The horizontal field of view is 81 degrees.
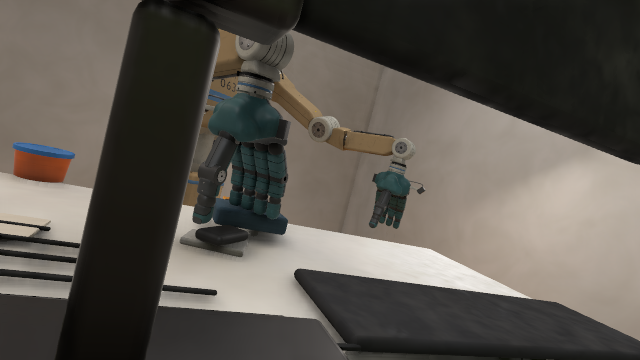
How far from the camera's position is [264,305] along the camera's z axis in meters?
0.428

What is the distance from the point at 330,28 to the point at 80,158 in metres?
4.327

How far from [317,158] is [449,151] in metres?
1.791

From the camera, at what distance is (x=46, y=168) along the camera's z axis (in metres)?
0.742

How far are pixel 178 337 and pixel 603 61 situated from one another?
408 millimetres

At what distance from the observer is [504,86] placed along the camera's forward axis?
0.278 m

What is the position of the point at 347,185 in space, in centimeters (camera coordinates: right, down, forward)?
(36.2, 7.2, 492.9)

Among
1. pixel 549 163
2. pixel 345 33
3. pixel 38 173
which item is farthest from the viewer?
pixel 549 163

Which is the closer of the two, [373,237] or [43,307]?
[43,307]

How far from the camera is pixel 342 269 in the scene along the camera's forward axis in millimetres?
664

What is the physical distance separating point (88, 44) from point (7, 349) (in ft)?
14.111

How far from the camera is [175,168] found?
19.9 centimetres

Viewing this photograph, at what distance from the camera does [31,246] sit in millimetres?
428

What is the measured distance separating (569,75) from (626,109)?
3.14 inches

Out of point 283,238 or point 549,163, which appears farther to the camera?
point 549,163

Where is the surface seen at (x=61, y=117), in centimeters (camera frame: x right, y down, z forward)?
(-255.2, -61.7, 369.7)

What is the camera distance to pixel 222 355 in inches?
10.91

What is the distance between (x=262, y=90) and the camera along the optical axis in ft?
1.965

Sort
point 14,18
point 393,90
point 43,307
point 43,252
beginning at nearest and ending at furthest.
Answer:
1. point 43,307
2. point 43,252
3. point 14,18
4. point 393,90

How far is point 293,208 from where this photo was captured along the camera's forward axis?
470.1 centimetres

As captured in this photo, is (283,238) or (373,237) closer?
(283,238)

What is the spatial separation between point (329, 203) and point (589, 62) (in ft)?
15.041

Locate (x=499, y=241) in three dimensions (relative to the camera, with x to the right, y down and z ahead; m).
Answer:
(1.302, 0.446, 2.718)
